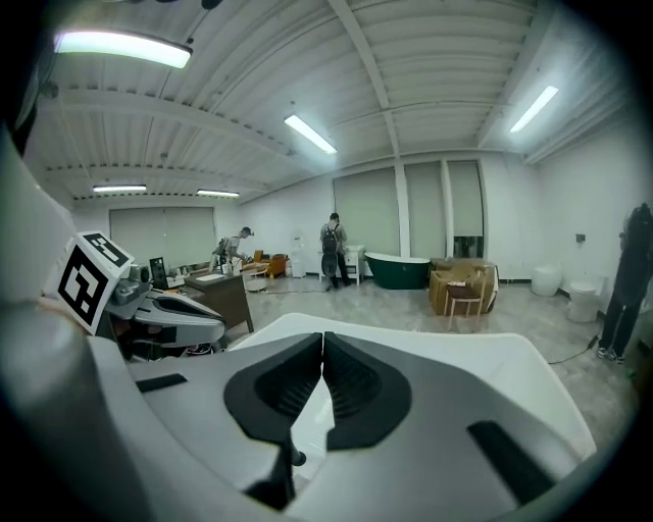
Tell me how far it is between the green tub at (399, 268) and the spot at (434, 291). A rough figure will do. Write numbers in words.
seventy-nine centimetres
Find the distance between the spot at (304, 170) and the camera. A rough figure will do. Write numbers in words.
three hundred sixty-seven centimetres
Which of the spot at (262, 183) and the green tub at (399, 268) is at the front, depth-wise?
the green tub at (399, 268)
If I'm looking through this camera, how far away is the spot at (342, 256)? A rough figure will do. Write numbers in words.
three hundred eighteen centimetres
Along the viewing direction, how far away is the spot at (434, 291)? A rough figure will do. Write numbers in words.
one hundred ninety centimetres
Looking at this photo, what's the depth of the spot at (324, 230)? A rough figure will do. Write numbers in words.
three hundred six centimetres
